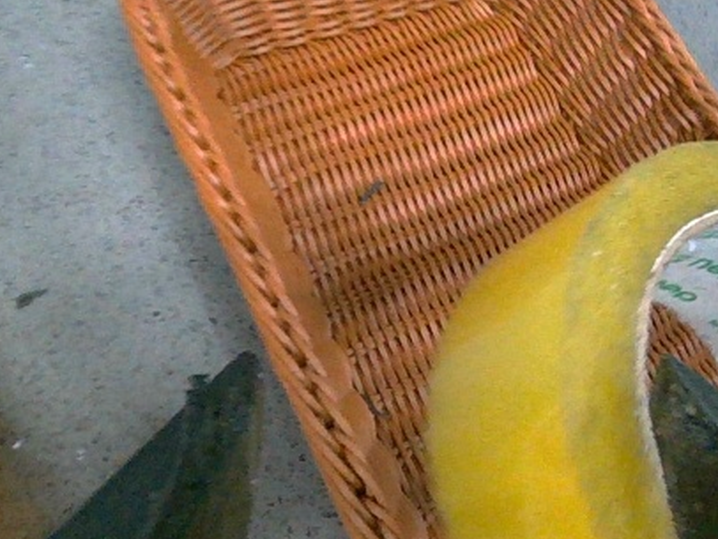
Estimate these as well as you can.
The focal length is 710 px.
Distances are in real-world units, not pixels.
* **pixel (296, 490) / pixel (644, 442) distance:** 7.9 inches
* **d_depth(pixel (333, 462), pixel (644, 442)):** 4.7 inches
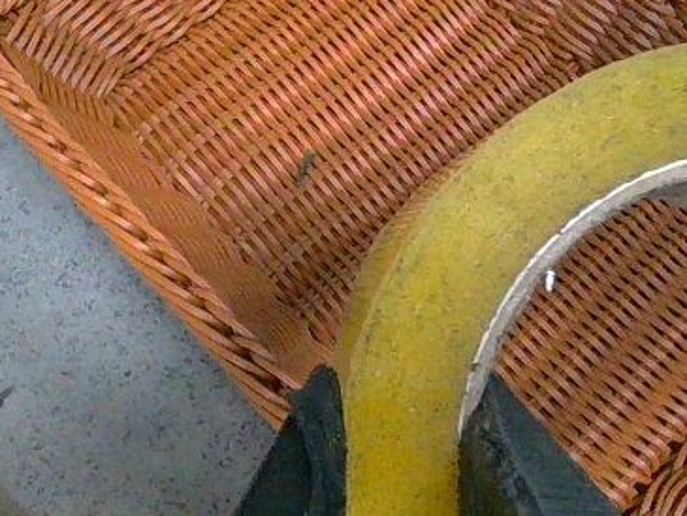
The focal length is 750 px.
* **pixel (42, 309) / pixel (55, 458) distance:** 2.4 inches
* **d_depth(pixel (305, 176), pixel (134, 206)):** 2.6 inches
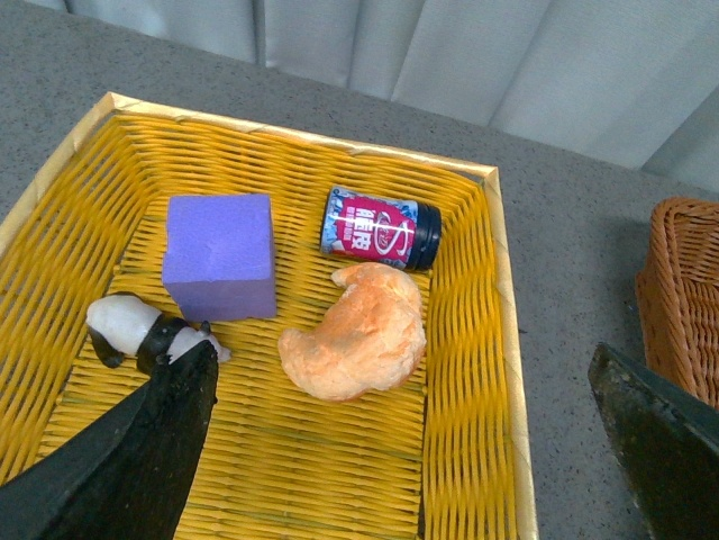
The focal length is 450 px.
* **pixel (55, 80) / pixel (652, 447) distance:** 18.6 inches
